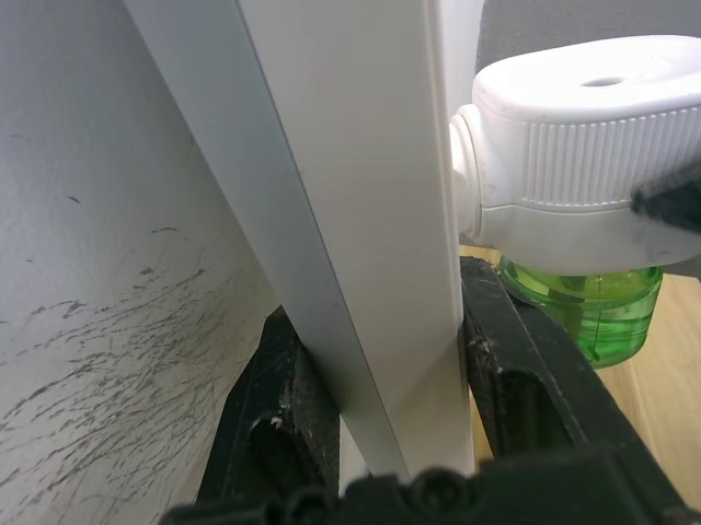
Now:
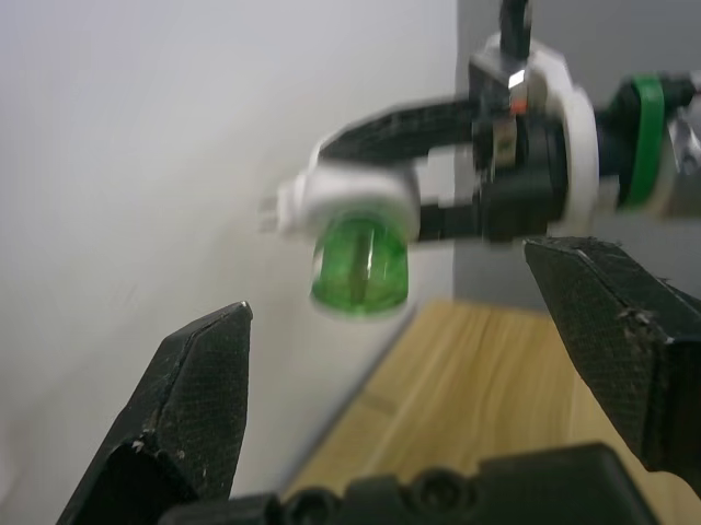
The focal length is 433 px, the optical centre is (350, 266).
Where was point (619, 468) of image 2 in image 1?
on the gripper
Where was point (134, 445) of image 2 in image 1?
on the gripper
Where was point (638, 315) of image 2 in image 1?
on the gripper
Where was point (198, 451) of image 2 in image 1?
on the gripper
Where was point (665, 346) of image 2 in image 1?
on the gripper
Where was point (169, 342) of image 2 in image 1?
on the gripper
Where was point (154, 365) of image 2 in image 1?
on the gripper
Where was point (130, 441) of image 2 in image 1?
on the gripper
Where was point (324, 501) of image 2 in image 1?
on the gripper
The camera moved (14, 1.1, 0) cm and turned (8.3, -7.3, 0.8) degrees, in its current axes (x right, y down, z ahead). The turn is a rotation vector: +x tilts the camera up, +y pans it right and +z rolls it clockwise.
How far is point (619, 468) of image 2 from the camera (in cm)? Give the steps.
Same point in image 1: it moves with the camera, so can't triangulate
Estimated depth: about 5.3 cm
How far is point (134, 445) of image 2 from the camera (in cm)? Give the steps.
Same point in image 1: it moves with the camera, so can't triangulate
Estimated depth: about 6.1 cm
